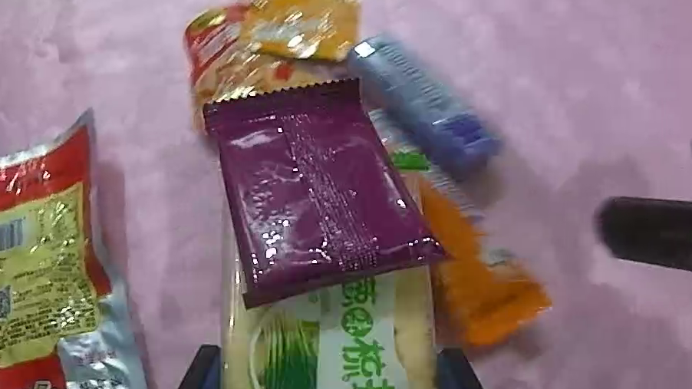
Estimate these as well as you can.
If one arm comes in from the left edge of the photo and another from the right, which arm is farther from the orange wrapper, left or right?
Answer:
left
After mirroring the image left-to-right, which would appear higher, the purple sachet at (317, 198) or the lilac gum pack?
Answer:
the lilac gum pack
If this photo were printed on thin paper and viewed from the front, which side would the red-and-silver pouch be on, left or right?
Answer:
left
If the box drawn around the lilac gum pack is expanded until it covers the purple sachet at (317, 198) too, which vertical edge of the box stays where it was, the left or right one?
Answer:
right
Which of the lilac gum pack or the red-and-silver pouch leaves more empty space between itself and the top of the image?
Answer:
the red-and-silver pouch
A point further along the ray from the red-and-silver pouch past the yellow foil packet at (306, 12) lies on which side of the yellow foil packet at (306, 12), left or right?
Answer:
right
